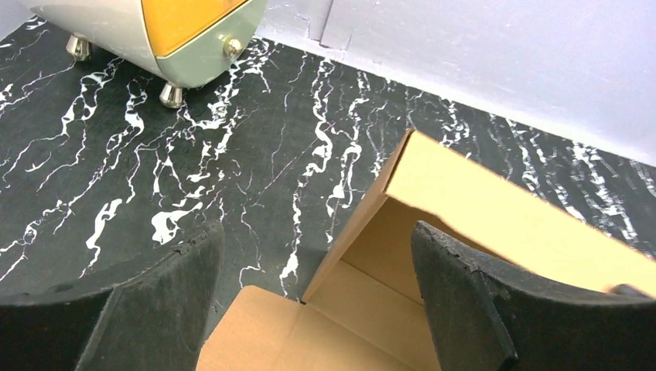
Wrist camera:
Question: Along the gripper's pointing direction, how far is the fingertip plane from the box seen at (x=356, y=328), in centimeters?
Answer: 1.6 centimeters

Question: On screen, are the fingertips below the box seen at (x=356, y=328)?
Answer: no

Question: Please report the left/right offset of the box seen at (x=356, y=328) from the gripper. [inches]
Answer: 1.4 inches to the right

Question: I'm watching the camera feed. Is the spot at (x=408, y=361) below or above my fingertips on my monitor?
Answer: below

